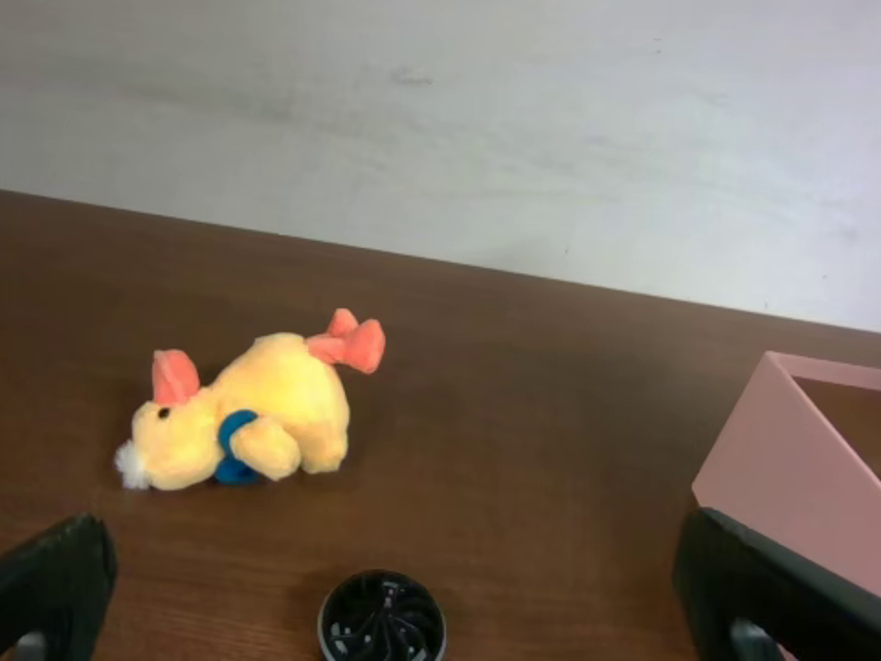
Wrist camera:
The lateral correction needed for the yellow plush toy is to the left.
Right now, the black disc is 16.4 cm from the gripper tips.
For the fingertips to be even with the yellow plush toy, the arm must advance 17.7 cm.
